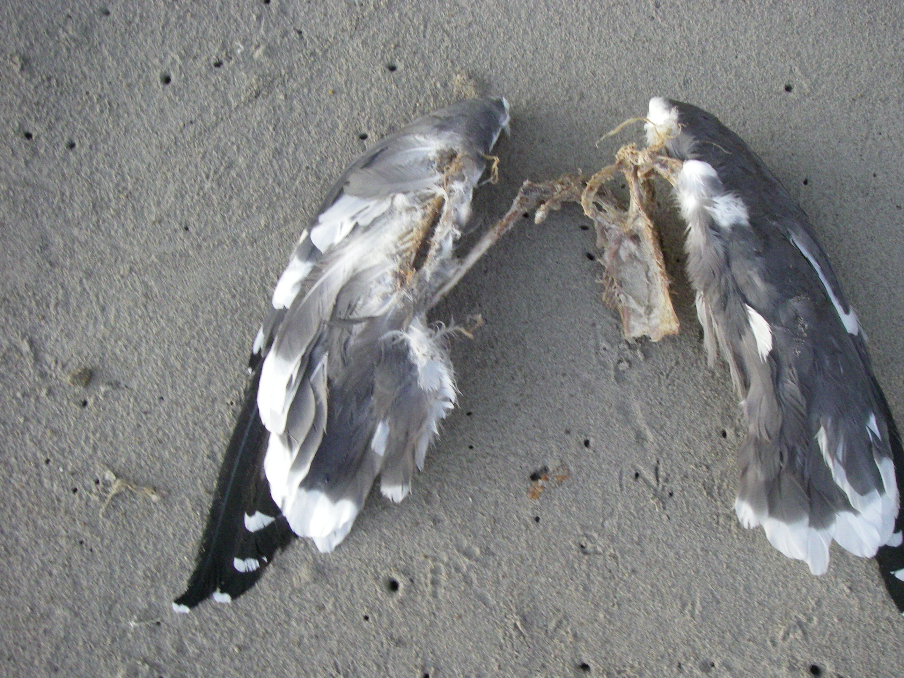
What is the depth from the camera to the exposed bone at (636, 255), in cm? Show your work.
Edge pixels: (631, 144), (629, 340)
Physical size across the line of sight ≈ 14.1 cm
Apparent size = √((631 − 629)² + (340 − 144)²) = 196 px
Focal length ≈ 1180 px
Depth = focal length × physical size ÷ apparent size = 1180 × 14.1 ÷ 196 = 84.9 cm
